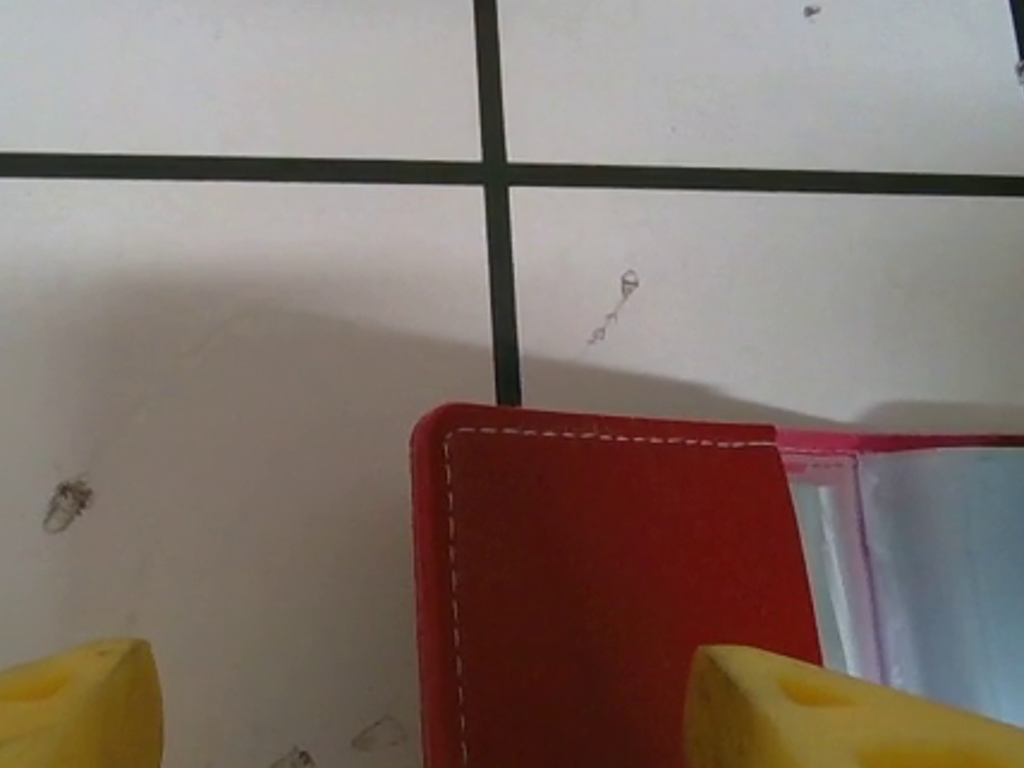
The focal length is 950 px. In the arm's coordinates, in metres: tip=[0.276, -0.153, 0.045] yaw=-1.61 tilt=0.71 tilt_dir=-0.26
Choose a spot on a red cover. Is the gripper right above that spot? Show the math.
Red cover: at (592, 549)
Spot straight below the gripper: (415, 684)
Gap right in the picture ≈ 0.021 m
Gap up in the picture ≈ 0.014 m
Picture right, in the arm's axes = (cos(yaw), sin(yaw)) = (cos(-1.61), sin(-1.61)) = (-0.039, -0.999)
Picture up, in the arm's axes = (-sin(yaw), cos(yaw)) = (0.999, -0.039)
Move = gap right * picture right + gap up * picture up = 0.021 * (-0.039, -0.999) + 0.014 * (0.999, -0.039) = (0.013, -0.022) m
Goal = tip + move = (0.276, -0.153) + (0.013, -0.022) = (0.289, -0.175) m
Length of the move = sqrt(0.013^2 + (-0.022)^2) = 0.026 m
Lined up (within 0.02 m)? 0.026 >= 0.02, so no
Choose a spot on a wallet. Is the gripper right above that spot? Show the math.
Wallet: at (979, 573)
Spot straight below the gripper: (415, 684)
Gap right in the picture ≈ 0.094 m
Gap up in the picture ≈ 0.011 m
Picture right, in the arm's axes = (cos(yaw), sin(yaw)) = (cos(-1.61), sin(-1.61)) = (-0.039, -0.999)
Picture up, in the arm's axes = (-sin(yaw), cos(yaw)) = (0.999, -0.039)
Move = gap right * picture right + gap up * picture up = 0.094 * (-0.039, -0.999) + 0.011 * (0.999, -0.039) = (0.007, -0.094) m
Goal = tip + move = (0.276, -0.153) + (0.007, -0.094) = (0.283, -0.247) m
Length of the move = sqrt(0.007^2 + (-0.094)^2) = 0.094 m
Lined up (within 0.02 m)? 0.094 >= 0.02, so no
